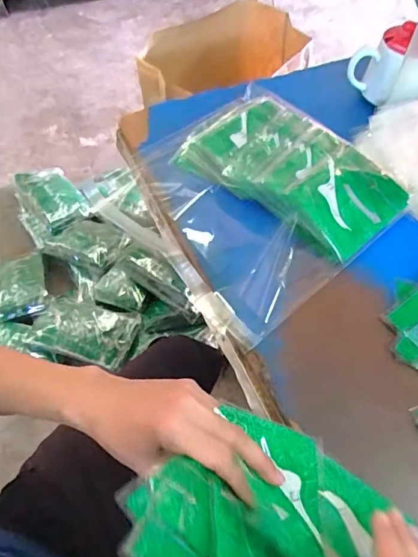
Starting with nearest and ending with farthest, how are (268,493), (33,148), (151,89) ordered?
1. (268,493)
2. (151,89)
3. (33,148)

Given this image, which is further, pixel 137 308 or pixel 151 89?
pixel 137 308

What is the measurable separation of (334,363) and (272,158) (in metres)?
0.26

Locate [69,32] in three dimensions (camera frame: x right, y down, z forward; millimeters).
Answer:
(-700, -1241, 2246)

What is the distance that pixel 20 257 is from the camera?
1393 millimetres

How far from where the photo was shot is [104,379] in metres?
0.39

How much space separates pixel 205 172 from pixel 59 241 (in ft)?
2.86

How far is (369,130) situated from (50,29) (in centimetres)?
206.9

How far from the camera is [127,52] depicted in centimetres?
220.9

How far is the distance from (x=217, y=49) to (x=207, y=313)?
0.70 m

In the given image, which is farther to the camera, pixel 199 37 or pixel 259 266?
pixel 199 37

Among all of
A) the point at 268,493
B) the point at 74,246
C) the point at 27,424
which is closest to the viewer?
the point at 268,493

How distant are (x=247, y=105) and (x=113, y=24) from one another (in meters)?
1.88

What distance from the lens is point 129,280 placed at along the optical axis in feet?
4.08

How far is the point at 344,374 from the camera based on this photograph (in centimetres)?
43.7

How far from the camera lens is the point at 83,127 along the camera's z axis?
1.87 m

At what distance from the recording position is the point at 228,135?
1.889 ft

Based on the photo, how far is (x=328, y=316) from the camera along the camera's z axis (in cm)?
46.6

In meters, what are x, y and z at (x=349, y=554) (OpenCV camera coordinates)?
(0.109, 0.213, 0.344)

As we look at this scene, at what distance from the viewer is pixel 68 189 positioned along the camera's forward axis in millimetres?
1449

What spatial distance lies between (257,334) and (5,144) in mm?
1587

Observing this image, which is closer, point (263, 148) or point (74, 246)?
point (263, 148)

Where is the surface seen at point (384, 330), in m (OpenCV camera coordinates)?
(0.181, 0.054, 0.459)
